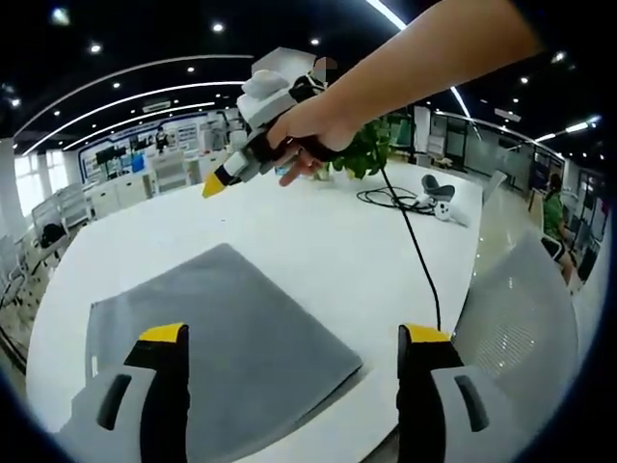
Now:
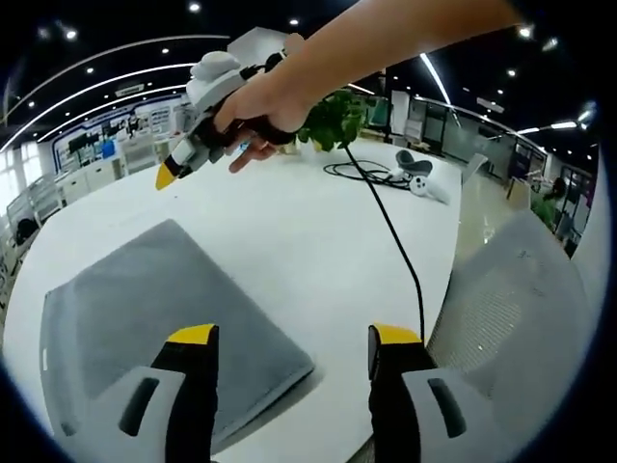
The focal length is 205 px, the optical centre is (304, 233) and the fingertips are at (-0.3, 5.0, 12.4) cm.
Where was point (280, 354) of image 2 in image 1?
[335, 355]
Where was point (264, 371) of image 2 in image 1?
[325, 368]
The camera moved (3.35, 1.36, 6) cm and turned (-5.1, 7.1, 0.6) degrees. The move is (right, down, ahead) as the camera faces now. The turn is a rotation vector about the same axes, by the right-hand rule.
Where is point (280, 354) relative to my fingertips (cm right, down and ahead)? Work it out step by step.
Match in image 1: (335, 355)
Lens distortion: too large to triangulate
Depth by eye ~ 15.7 cm
Right of the camera ~ -2.1 cm
Down from the camera ~ 10.6 cm
From the fingertips = (right, down, depth) - fingertips = (-2.1, 10.6, 15.7) - (-0.3, 5.0, 12.4) = (-1.8, 5.6, 3.3) cm
Between the fingers? no
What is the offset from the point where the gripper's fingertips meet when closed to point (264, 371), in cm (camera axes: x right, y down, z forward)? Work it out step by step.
Match in image 1: (325, 368)
Lens distortion: too large to triangulate
Depth by eye ~ 14.2 cm
Right of the camera ~ -3.3 cm
Down from the camera ~ 11.7 cm
From the fingertips = (right, down, depth) - fingertips = (-3.3, 11.7, 14.2) - (-0.3, 5.0, 12.4) = (-3.0, 6.7, 1.8) cm
Between the fingers? no
